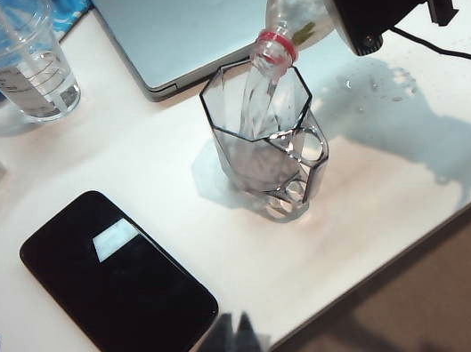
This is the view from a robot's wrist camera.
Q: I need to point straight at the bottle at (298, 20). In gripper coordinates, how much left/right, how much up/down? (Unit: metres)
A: 0.025 m to the right and 0.031 m up
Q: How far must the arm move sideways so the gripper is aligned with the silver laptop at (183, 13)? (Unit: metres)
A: 0.098 m to the left
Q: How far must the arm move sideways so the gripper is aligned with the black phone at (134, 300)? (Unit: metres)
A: 0.099 m to the left
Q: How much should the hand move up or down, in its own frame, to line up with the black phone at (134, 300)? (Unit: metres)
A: 0.161 m down
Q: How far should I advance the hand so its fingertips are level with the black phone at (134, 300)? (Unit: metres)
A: 0.157 m
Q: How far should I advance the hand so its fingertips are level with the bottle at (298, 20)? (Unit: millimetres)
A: 241 mm
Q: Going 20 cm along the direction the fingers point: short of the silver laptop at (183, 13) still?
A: yep
